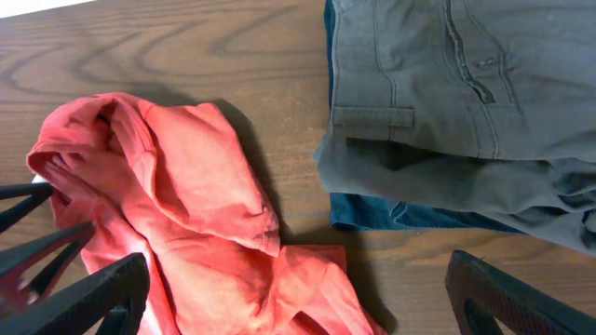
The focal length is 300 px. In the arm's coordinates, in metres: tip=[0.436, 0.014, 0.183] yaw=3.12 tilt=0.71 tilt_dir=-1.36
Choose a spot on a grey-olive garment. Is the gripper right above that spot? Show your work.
Grey-olive garment: pixel (464, 73)
Going straight down, the gripper lands at: (336, 258)
Error right in the picture ≈ 0.100 m
Error up in the picture ≈ 0.130 m
Picture right, in the arm's axes = (cos(yaw), sin(yaw)) = (cos(3.12), sin(3.12)) = (-1.000, 0.022)
Picture up, in the arm's axes = (-sin(yaw), cos(yaw)) = (-0.022, -1.000)
Move = error right × picture right + error up × picture up = 0.100 × (-1.000, 0.022) + 0.130 × (-0.022, -1.000) = (-0.103, -0.128) m
Goal = tip + move = (0.436, 0.014) + (-0.103, -0.128) = (0.333, -0.114) m
Length of the move = √((-0.103)² + (-0.128)²) = 0.164 m
Lined up (within 0.02 m)? 0.164 ≥ 0.02, so no
